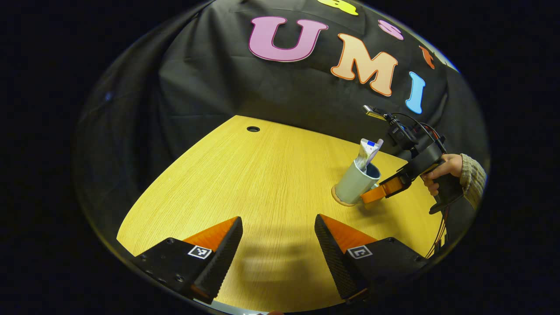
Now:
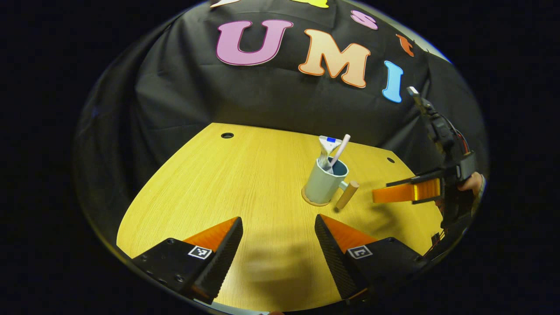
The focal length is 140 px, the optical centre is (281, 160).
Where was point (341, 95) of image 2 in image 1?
[368, 101]
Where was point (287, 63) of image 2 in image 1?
[319, 64]
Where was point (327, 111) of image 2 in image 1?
[352, 115]
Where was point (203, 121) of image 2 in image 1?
[226, 112]
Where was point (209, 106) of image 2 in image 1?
[234, 98]
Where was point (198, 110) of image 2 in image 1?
[223, 101]
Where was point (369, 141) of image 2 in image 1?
[388, 149]
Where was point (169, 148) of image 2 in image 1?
[188, 137]
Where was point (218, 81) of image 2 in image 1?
[248, 74]
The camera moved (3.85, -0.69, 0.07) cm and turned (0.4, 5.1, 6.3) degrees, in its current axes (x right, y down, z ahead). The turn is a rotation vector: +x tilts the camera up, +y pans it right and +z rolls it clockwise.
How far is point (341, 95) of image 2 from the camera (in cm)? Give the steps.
Match in image 1: (368, 101)
Lens distortion: too large to triangulate
Depth by eye: about 48.5 cm
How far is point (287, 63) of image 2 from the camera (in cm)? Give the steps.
Match in image 1: (319, 64)
Lens distortion: too large to triangulate
Depth by eye: about 39.9 cm
